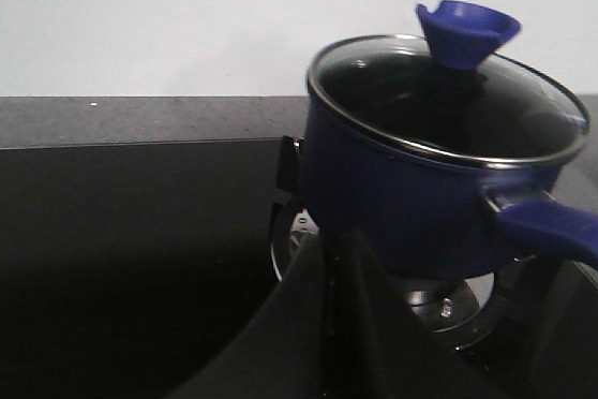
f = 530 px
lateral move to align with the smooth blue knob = Right by 2.8 inches.
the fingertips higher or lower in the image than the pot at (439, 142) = Lower.
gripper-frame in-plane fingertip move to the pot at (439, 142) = Right by 2.1 inches; down by 1.0 inches.
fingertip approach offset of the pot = 5.5 inches.
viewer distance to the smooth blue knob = 10.8 inches.
